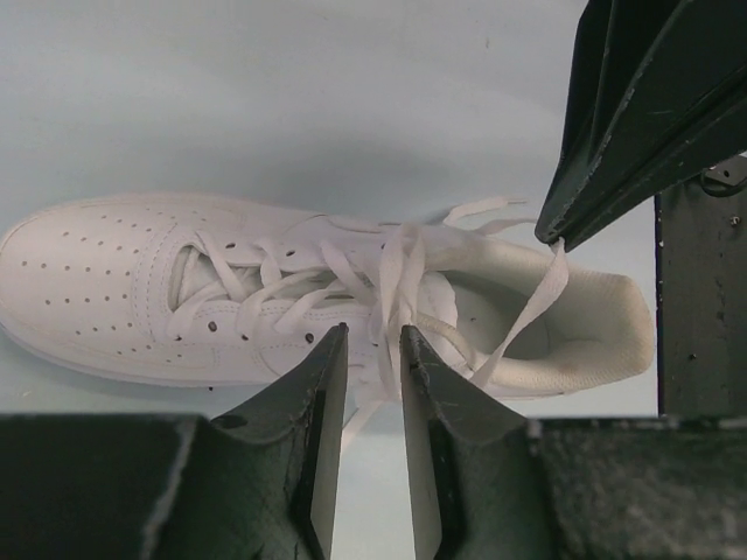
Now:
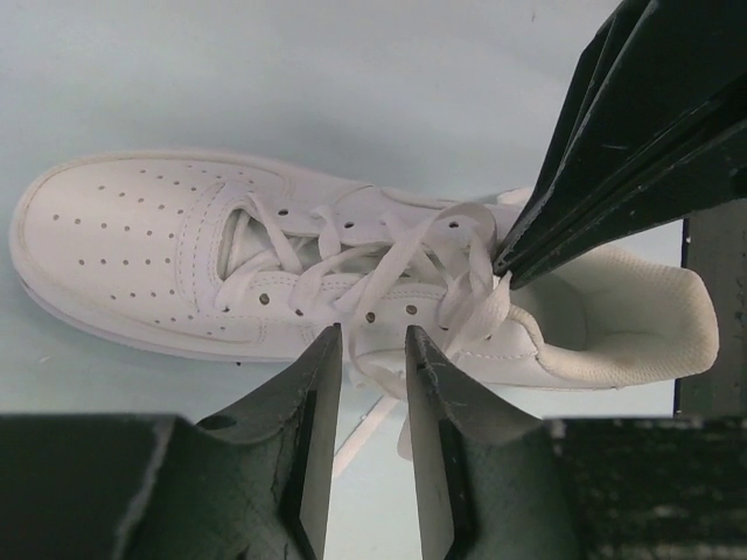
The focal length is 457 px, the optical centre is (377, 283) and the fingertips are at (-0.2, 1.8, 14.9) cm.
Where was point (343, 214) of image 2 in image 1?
[286, 243]
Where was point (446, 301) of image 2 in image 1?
[374, 319]
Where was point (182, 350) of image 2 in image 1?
[150, 378]
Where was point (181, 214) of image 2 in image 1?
[137, 253]
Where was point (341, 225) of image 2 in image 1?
[282, 254]
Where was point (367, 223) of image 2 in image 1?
[307, 250]
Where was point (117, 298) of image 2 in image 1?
[81, 333]
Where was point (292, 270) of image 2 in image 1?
[236, 298]
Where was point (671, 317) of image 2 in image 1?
[610, 323]
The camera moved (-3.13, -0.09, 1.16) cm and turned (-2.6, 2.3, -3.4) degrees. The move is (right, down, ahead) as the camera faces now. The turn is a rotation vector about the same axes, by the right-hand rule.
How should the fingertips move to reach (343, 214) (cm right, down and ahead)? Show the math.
Match in image 1: (286, 243)
Lens distortion: small
With the camera's turn undone = (286, 243) rotated by (2.6, -2.3, 3.4) degrees = (269, 216)
Parallax in x = 269 − 343 = -74 px
Pixels from centre = 269 − 377 = -108 px
Depth = (focal length × move right − pixels from centre × move ahead) ÷ parallax = (457 × (-3.13) − (-108) × 1.16) ÷ (-74) = (-1430.41 − (-125.28)) ÷ (-74) = -1305.13 ÷ (-74) = 17.6 cm
Right of the camera = (x − centre x) × depth ÷ focal length = (343 − 377) × 17.6 ÷ 457 = -1.3 cm
Down from the camera = (y − centre y) × depth ÷ focal length = (214 − 283) × 17.6 ÷ 457 = -2.7 cm
From the fingertips = (right, down, depth) − fingertips = (-1.3, -2.7, 17.6) − (-0.2, 1.8, 14.9) = (-1.1, -4.5, 2.7) cm
Between the fingers? no
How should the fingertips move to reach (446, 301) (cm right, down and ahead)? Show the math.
Match in image 1: (374, 319)
Lens distortion: small
With the camera's turn undone = (374, 319) rotated by (2.6, -2.3, 3.4) degrees = (354, 297)
Parallax in x = 354 − 446 = -92 px
Pixels from centre = 354 − 377 = -23 px
Depth = (focal length × move right − pixels from centre × move ahead) ÷ parallax = (457 × (-3.13) − (-23) × 1.16) ÷ (-92) = (-1430.41 − (-26.68)) ÷ (-92) = -1403.73 ÷ (-92) = 15.3 cm
Right of the camera = (x − centre x) × depth ÷ focal length = (446 − 377) × 15.3 ÷ 457 = 2.3 cm
Down from the camera = (y − centre y) × depth ÷ focal length = (301 − 283) × 15.3 ÷ 457 = 0.6 cm
From the fingertips = (right, down, depth) − fingertips = (2.3, 0.6, 15.3) − (-0.2, 1.8, 14.9) = (2.5, -1.2, 0.4) cm
Between the fingers? maybe
